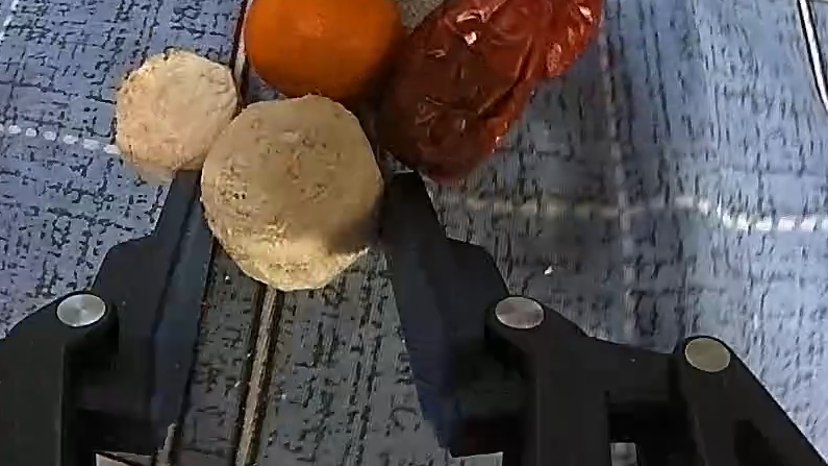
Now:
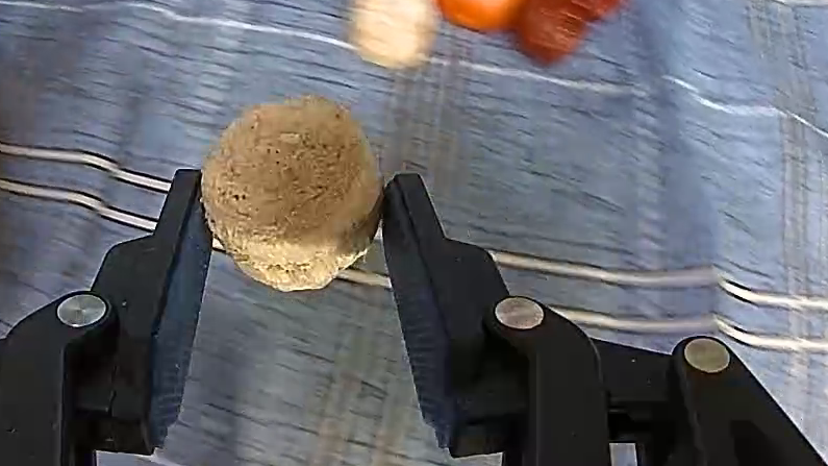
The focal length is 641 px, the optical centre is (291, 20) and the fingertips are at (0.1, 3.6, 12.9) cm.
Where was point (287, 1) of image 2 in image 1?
[47, 80]
